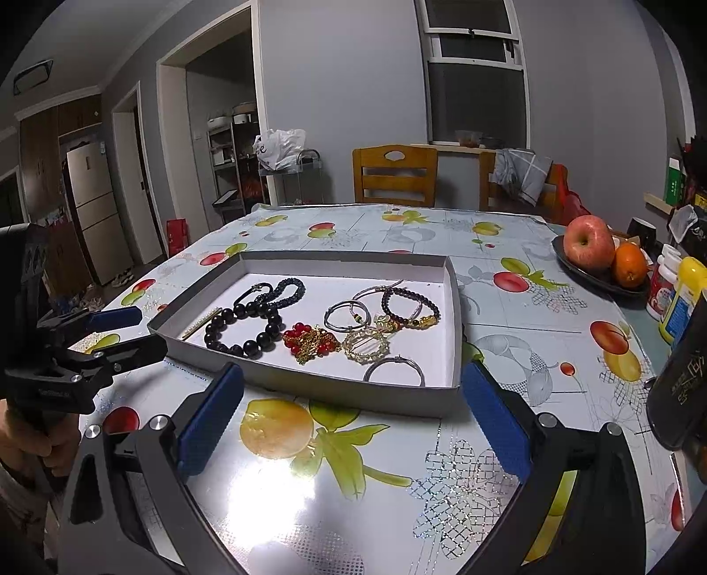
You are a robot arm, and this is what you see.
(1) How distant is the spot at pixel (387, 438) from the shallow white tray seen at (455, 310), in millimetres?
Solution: The shallow white tray seen at (455, 310) and the spot at pixel (387, 438) sit about 124mm from each other.
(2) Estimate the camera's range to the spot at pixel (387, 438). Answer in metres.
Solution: In camera coordinates, the spot at pixel (387, 438) has a depth of 0.162m.
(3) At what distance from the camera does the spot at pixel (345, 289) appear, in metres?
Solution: In this image, the depth of the spot at pixel (345, 289) is roughly 0.330m.
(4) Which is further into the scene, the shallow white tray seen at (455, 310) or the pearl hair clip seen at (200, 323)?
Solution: Ranking the shallow white tray seen at (455, 310) and the pearl hair clip seen at (200, 323) by depth, the farther comes out as the pearl hair clip.
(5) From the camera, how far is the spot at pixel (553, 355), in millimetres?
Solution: The depth of the spot at pixel (553, 355) is 200mm.
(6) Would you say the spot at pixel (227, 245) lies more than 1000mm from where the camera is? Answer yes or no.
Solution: no
